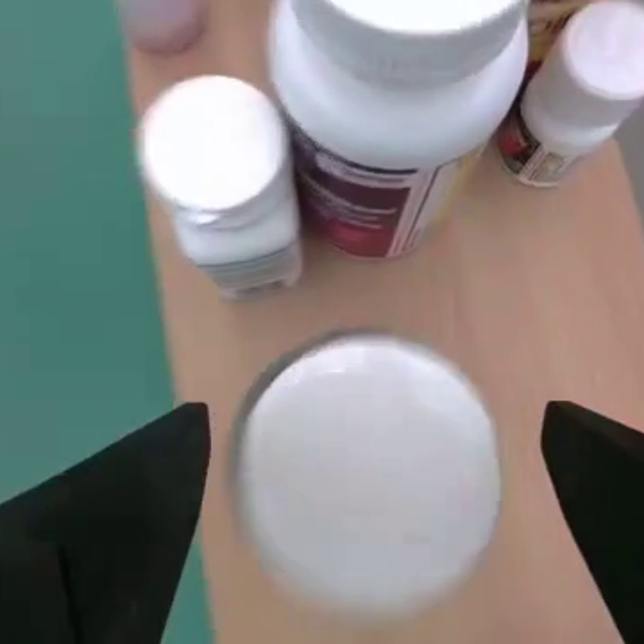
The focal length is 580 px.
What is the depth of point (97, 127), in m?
0.413
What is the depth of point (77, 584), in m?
0.061
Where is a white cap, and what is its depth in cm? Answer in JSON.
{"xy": [410, 42], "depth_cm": 12.1}
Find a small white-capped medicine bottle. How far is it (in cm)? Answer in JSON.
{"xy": [215, 136], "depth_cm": 16.5}
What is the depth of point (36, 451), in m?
0.374
